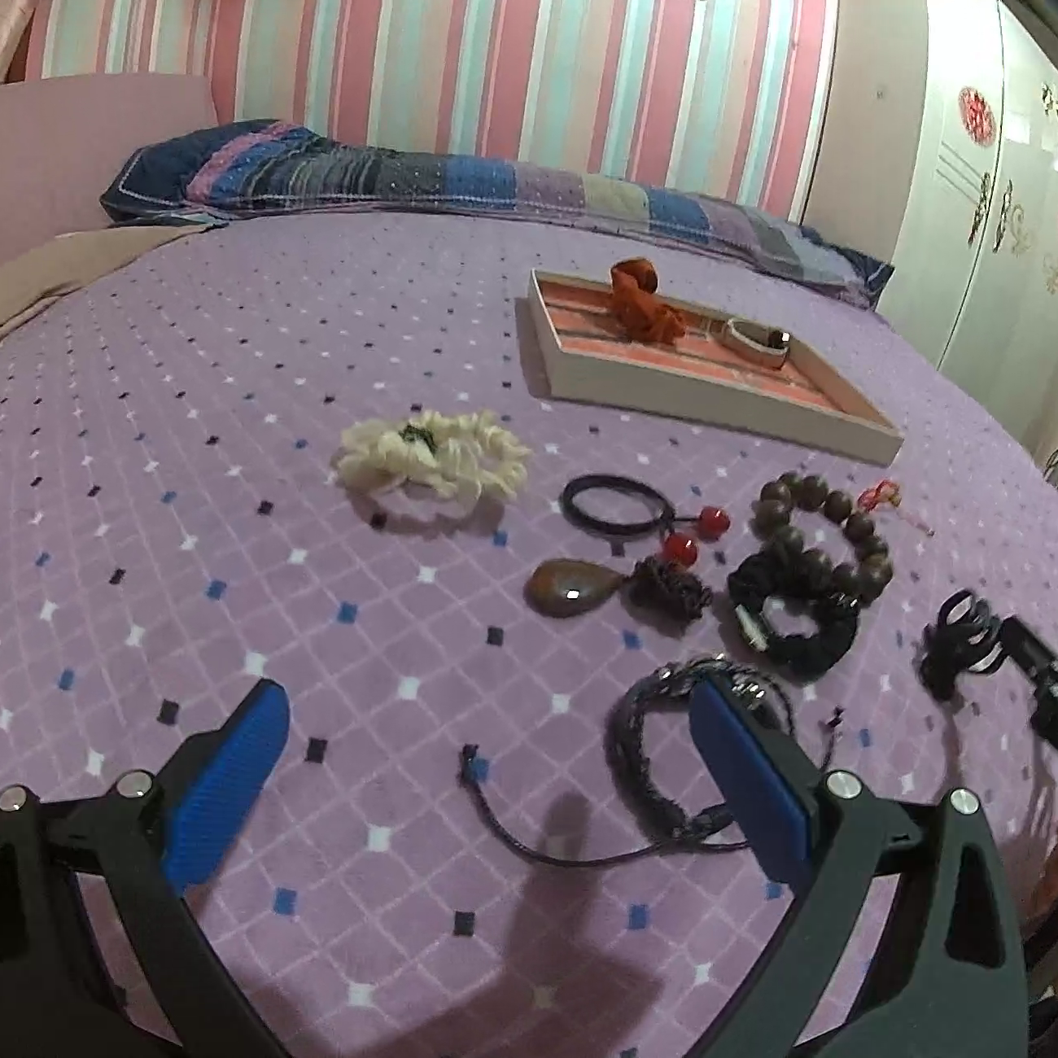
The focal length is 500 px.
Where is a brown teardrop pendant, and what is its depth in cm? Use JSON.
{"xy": [564, 585], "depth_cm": 19.0}
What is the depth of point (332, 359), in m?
0.33
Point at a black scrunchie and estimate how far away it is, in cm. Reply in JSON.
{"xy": [762, 574], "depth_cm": 19.4}
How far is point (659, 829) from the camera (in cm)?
13.0
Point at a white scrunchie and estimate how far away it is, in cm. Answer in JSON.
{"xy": [469, 461], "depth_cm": 19.3}
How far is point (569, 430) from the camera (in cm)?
28.9
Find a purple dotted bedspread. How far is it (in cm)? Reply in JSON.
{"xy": [111, 531], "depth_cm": 18.5}
